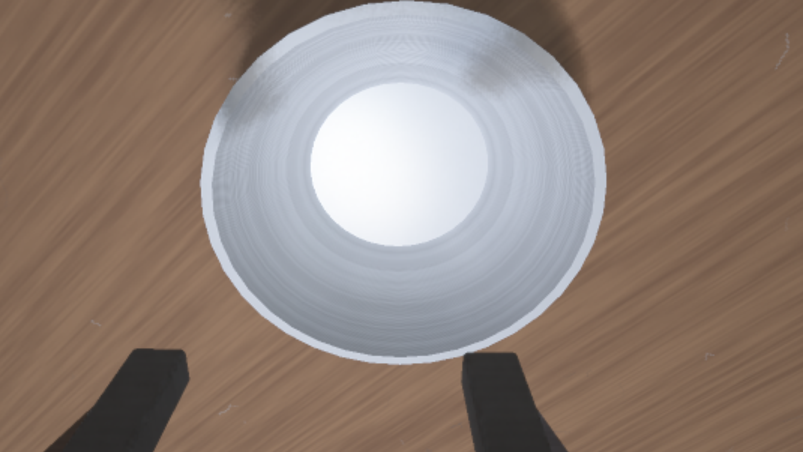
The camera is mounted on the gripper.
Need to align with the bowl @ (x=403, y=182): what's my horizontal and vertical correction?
0.017 m to the right; 0.003 m up.
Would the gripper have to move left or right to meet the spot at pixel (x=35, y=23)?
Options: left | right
left
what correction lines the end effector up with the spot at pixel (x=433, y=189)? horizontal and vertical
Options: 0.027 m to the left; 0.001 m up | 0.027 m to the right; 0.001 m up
0.027 m to the right; 0.001 m up
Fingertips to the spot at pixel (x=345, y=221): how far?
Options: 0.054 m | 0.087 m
0.087 m
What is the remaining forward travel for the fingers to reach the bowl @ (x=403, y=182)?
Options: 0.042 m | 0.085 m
0.085 m
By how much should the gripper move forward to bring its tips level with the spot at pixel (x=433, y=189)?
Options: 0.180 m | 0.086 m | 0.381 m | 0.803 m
0.086 m
